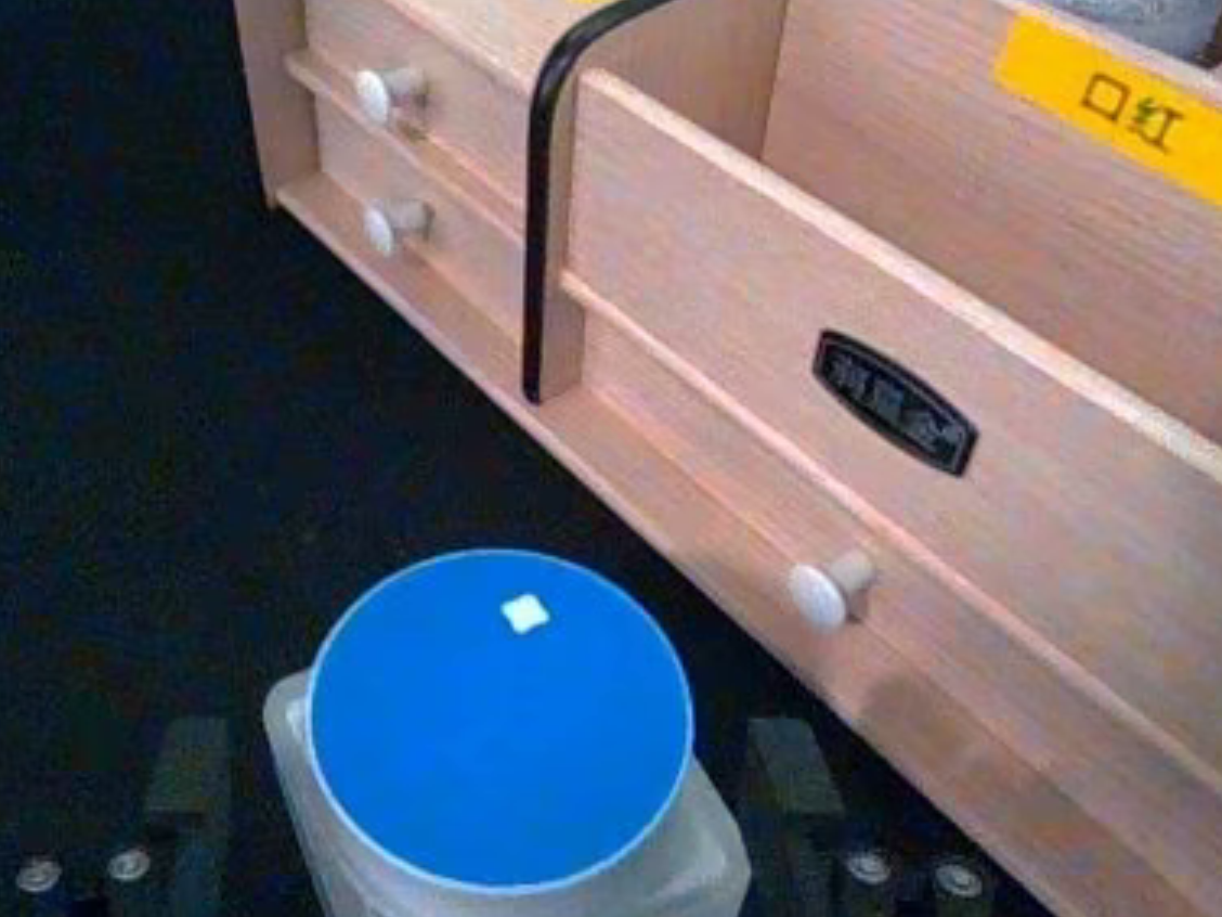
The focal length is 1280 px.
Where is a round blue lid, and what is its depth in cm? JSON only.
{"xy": [505, 713], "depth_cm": 17.7}
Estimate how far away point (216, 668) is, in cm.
24.8
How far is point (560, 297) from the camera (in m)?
0.268
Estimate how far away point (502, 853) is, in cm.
16.2
